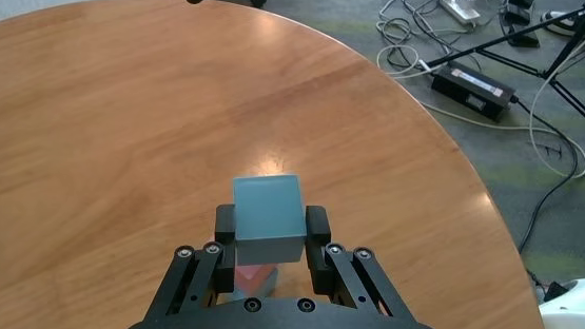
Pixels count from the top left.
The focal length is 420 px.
how wide is the blue block at x=269, y=206, more than 5 centimetres? Write 1 for yes and 0 for no. 0
What's the z-distance of the blue block at x=269, y=206 from the camera (centimetres)? Number only. 17.8
